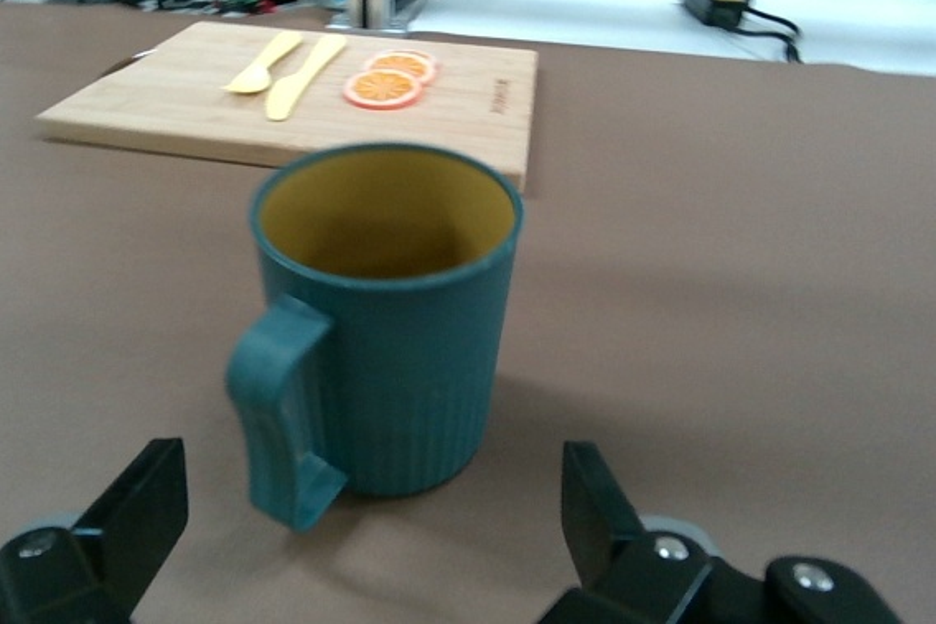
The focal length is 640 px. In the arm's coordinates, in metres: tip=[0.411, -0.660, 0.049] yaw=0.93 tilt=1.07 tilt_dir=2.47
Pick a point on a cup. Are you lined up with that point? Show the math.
Cup: at (376, 336)
Going straight down, the gripper lands at: (373, 580)
Offset right in the image ≈ -0.001 m
Offset up in the image ≈ 0.026 m
Image right, in the arm's axes = (cos(yaw), sin(yaw)) = (cos(0.93), sin(0.93)) = (0.598, 0.802)
Image up, in the arm's axes = (-sin(yaw), cos(yaw)) = (-0.802, 0.598)
Move = offset right * image right + offset up * image up = -0.001 * (0.598, 0.802) + 0.026 * (-0.802, 0.598) = (-0.021, 0.015) m
New position = tip + move = (0.411, -0.660) + (-0.021, 0.015) = (0.390, -0.645) m
Distance to move = sqrt((-0.021)^2 + 0.015^2) = 0.026 m
Lined up (within 0.02 m)? 0.026 >= 0.02, so no
